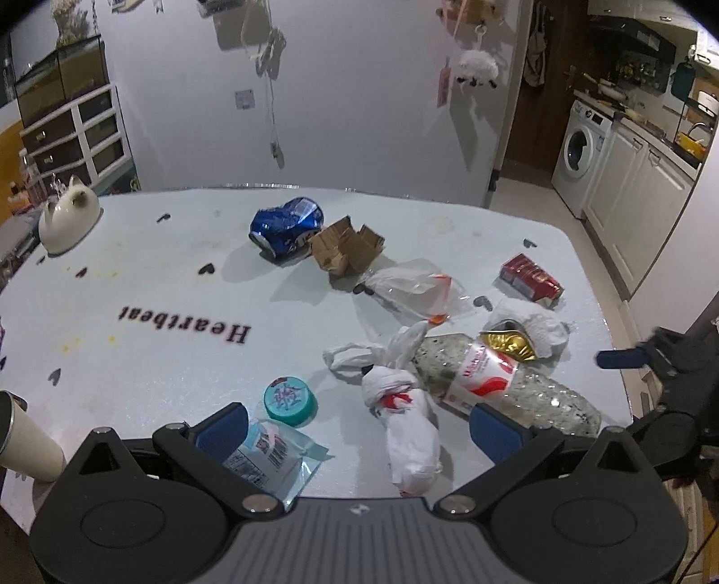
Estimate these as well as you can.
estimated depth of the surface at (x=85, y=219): 21.0 inches.
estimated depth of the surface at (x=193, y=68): 25.0 inches.
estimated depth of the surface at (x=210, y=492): 2.5 inches.
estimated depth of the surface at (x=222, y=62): 24.6 inches.
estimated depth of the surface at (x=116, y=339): 15.0 inches.
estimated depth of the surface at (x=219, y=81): 26.5 inches.
